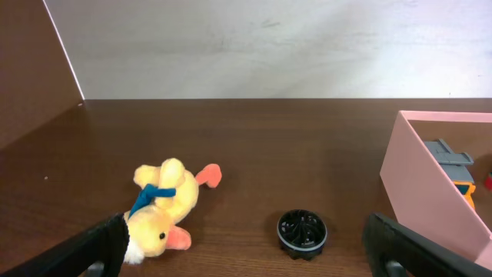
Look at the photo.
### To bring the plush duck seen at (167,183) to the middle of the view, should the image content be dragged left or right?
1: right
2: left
1: right

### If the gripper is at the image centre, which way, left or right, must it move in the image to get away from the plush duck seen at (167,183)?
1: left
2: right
2: right

